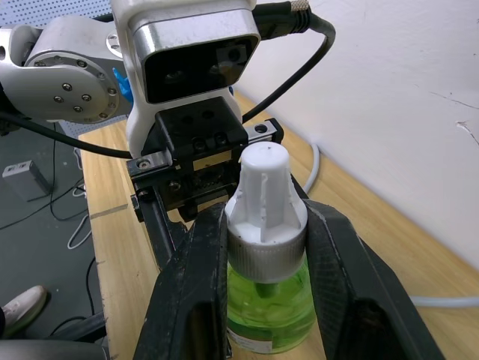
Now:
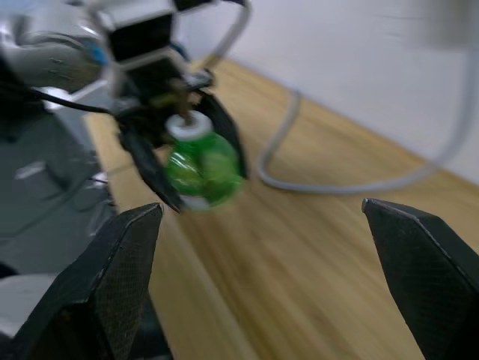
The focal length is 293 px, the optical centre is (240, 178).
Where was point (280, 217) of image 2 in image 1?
hidden
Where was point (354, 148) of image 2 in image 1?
[381, 232]
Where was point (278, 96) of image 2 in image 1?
[298, 151]
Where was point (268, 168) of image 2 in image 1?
hidden
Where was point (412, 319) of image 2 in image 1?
on the gripper
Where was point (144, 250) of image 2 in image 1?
on the gripper
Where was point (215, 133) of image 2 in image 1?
moved
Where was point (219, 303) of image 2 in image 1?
out of view
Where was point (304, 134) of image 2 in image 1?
hidden
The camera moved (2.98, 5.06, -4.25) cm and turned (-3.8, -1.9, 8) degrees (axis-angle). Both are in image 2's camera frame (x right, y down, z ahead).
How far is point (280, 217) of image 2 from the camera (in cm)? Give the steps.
Match in image 1: hidden, so can't triangulate
Depth ≈ 29.2 cm
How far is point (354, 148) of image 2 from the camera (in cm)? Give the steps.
Match in image 1: (381, 232)
Lens distortion: small
Corrected for the turn = (381, 232) rotated by (3.8, 1.9, -8) degrees = (397, 192)
Disparity in y = 192 - 148 = 44 px
Pixels from centre = 192 - 178 = 14 px
Depth = (focal length * move down - pixels from centre * move ahead) / disparity = (293 * 5.06 - 14 * (-4.25)) / 44 = (1482.58 - (-59.5)) / 44 = 1542.08 / 44 = 35.0 cm
